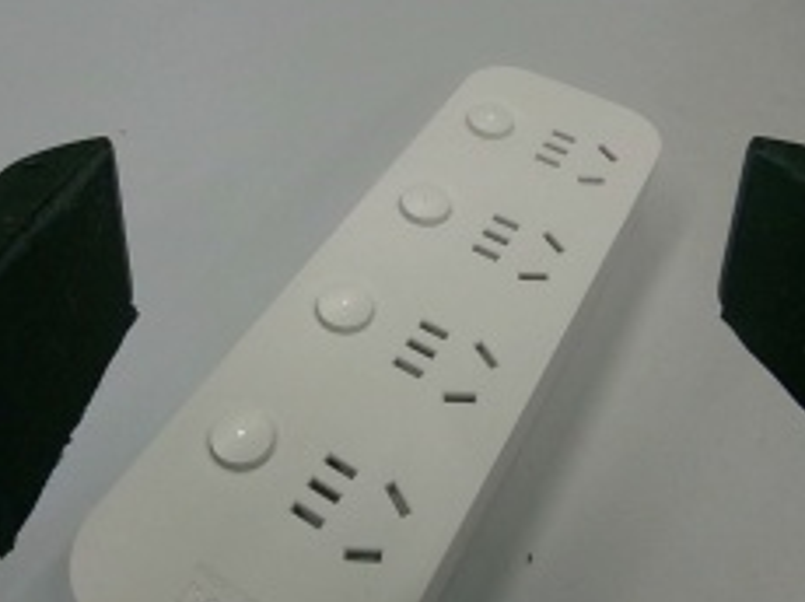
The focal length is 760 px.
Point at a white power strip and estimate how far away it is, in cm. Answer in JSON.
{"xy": [285, 519], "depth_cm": 16.0}
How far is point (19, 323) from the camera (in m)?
0.075
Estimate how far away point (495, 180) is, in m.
0.227
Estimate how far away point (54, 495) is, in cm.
19.4
